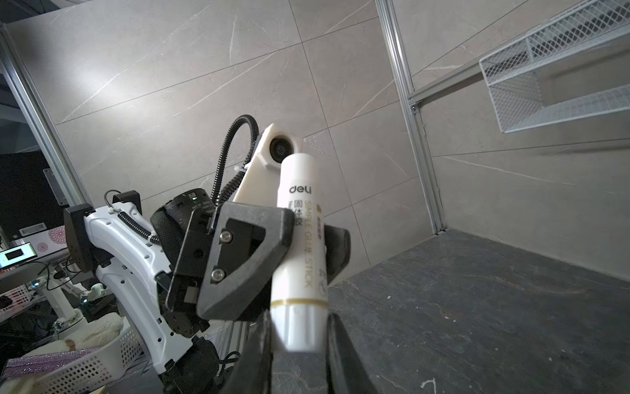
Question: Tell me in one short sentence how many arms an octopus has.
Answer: An octopus has eight arms.

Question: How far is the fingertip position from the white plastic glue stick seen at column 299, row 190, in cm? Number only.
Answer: 5.6

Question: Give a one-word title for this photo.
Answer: Robotics

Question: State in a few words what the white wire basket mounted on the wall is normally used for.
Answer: Holding or storing small items

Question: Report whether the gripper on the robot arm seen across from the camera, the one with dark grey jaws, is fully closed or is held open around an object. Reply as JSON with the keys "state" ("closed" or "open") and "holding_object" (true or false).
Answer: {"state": "open", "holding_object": true}

